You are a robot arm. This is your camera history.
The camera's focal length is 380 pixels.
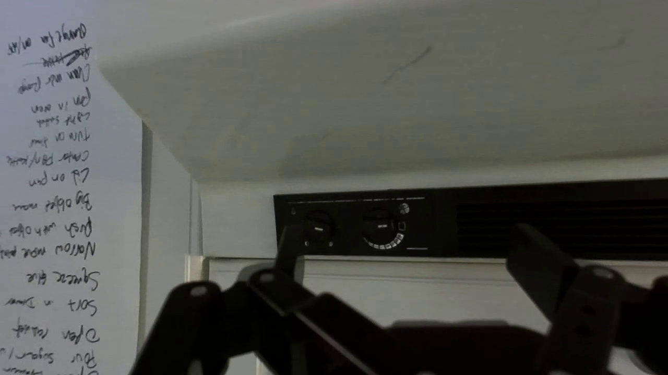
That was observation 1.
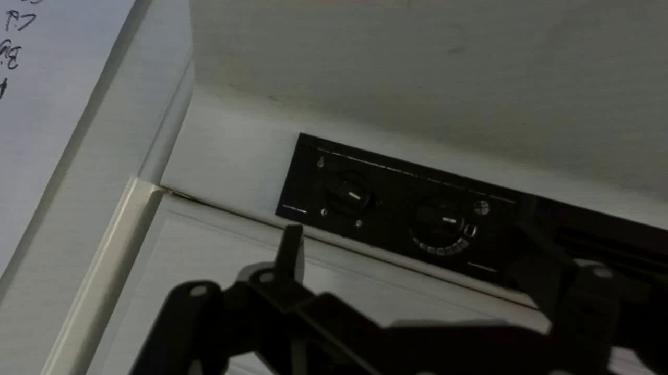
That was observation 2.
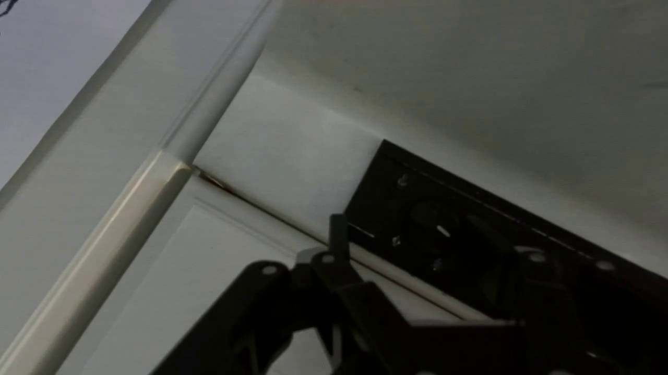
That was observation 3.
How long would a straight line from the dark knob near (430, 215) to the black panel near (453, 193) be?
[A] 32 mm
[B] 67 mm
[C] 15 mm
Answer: C
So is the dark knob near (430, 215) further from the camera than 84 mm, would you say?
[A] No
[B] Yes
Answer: B
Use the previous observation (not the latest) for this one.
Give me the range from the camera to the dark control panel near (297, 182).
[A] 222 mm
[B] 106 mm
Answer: A
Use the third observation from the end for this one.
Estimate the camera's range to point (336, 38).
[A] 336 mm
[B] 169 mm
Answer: B
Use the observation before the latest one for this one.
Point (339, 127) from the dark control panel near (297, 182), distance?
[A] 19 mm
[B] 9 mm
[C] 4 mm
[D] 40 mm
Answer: D
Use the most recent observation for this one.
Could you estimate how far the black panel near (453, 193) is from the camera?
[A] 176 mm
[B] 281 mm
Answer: A
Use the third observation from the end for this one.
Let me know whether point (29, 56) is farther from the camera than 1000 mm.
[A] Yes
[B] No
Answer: B
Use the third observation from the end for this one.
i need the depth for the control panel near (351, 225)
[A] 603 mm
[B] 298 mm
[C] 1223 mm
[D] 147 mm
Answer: B
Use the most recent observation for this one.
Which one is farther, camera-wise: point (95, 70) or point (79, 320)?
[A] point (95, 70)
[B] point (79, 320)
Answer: A
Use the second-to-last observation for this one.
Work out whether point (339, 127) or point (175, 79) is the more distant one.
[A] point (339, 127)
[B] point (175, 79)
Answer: B
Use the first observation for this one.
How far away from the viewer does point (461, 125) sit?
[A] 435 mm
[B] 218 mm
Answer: B
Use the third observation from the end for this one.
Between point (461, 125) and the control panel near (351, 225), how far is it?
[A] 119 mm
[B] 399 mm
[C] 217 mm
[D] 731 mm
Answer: A
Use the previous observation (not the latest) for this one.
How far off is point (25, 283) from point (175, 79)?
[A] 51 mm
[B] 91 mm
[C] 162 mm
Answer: C
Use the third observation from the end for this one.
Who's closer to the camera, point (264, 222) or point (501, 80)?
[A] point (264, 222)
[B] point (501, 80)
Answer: B
